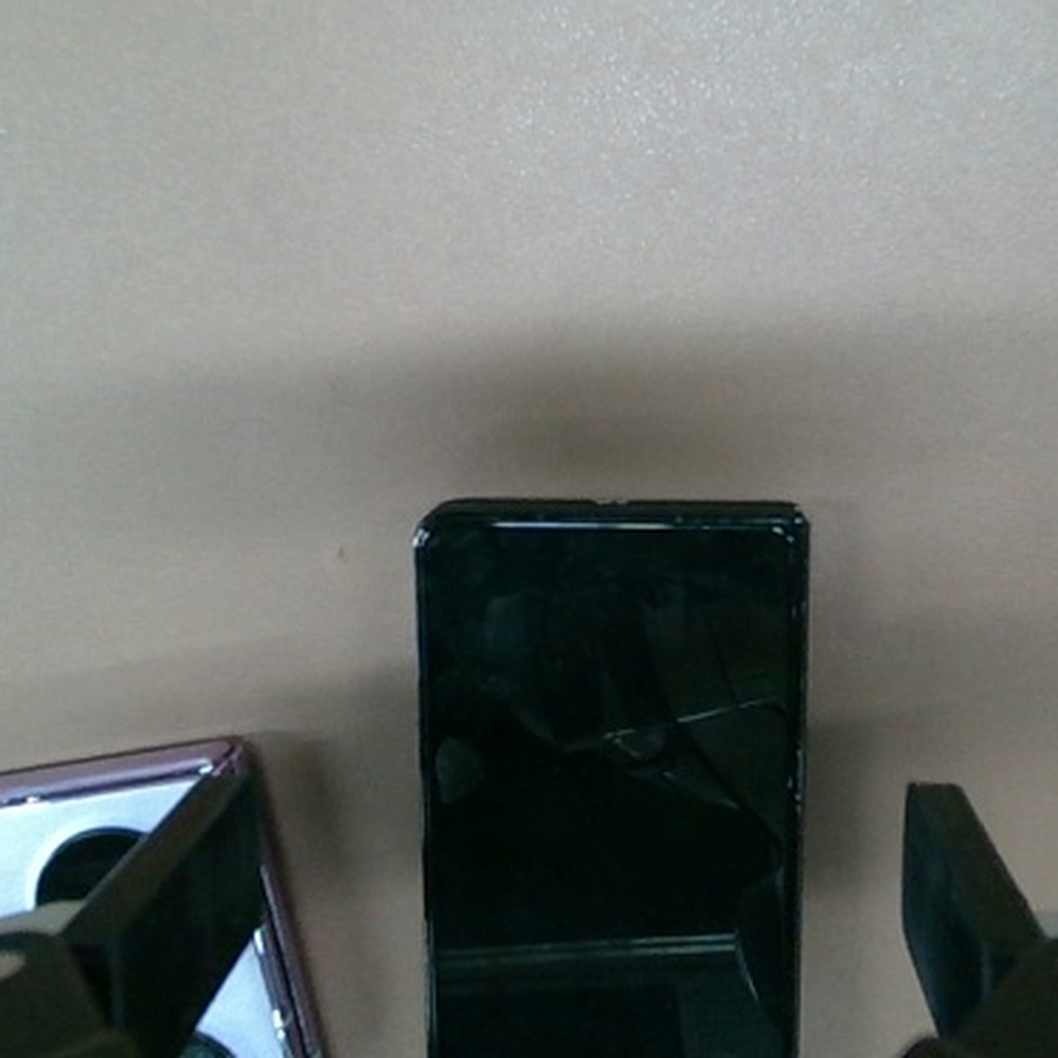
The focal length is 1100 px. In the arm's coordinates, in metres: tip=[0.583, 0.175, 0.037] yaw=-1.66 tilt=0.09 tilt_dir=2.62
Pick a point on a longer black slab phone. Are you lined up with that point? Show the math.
Longer black slab phone: at (609, 646)
Where the gripper would land: (603, 706)
Error right in the image ≈ 0.002 m
Error up in the image ≈ 0.011 m
Image right, in the arm's axes = (cos(yaw), sin(yaw)) = (cos(-1.66), sin(-1.66)) = (-0.089, -0.996)
Image up, in the arm's axes = (-sin(yaw), cos(yaw)) = (0.996, -0.089)
Move = error right · image right + error up · image up = 0.002 · (-0.089, -0.996) + 0.011 · (0.996, -0.089) = (0.011, -0.003) m
New position = tip + move = (0.583, 0.175) + (0.011, -0.003) = (0.594, 0.172) m
Distance to move = √(0.011² + (-0.003)²) = 0.011 m
Lined up (within 0.02 m)? 0.011 < 0.02, so yes
